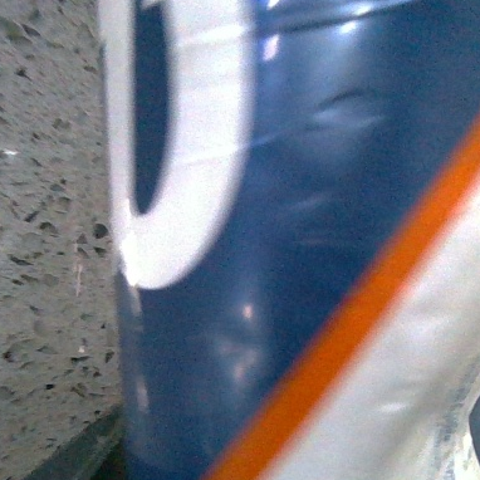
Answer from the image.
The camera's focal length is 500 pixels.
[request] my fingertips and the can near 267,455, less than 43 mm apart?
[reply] Yes.
